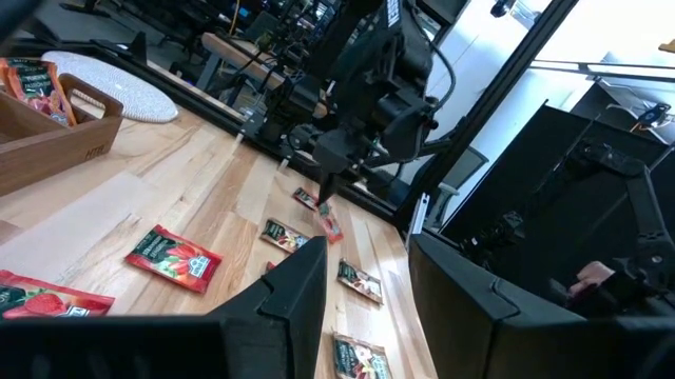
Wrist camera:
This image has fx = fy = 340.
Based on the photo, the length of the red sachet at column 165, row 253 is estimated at 7.4 centimeters.
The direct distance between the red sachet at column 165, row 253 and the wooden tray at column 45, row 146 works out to 13.8 centimeters.
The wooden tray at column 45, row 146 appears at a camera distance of 29.9 centimeters.
